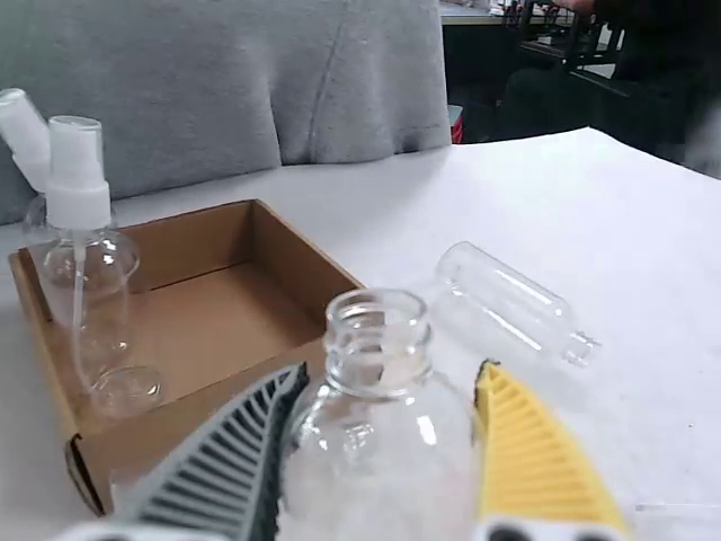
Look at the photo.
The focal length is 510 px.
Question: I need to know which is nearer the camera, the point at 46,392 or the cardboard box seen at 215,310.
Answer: the point at 46,392

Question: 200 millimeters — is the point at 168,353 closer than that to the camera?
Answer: no

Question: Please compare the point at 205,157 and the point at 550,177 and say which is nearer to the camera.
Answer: the point at 205,157

